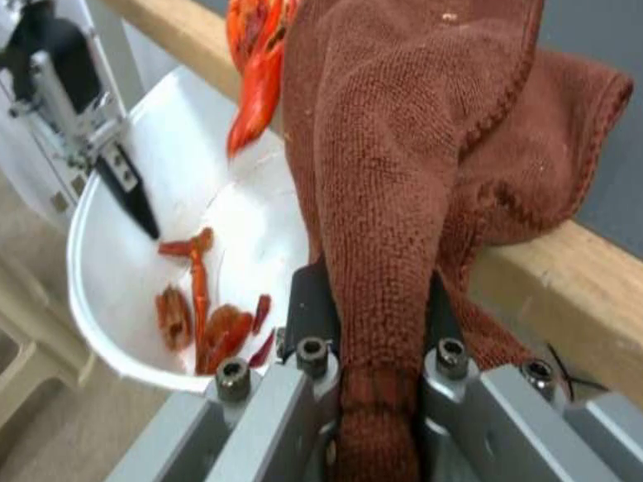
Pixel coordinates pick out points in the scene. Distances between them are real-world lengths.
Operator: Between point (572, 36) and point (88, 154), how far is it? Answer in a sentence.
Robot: From point (88, 154) to point (572, 36) it is 32.4 cm.
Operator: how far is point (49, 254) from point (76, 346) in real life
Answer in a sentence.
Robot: The Euclidean distance from point (76, 346) to point (49, 254) measures 39.0 cm.
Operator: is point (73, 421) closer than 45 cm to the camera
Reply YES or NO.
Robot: NO
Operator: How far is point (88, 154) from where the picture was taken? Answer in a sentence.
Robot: Point (88, 154) lies at roughly 30.8 cm from the camera.
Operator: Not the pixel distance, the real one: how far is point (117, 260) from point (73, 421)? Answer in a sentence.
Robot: The 3D distance between point (117, 260) and point (73, 421) comes to 91.0 cm.
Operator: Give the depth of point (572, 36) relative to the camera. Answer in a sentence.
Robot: Point (572, 36) sits 19.7 cm from the camera.
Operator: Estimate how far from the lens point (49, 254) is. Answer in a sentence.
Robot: The camera is separated from point (49, 254) by 130.1 cm.
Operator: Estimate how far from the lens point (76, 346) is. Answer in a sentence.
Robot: The z-distance from the camera to point (76, 346) is 105.0 cm.
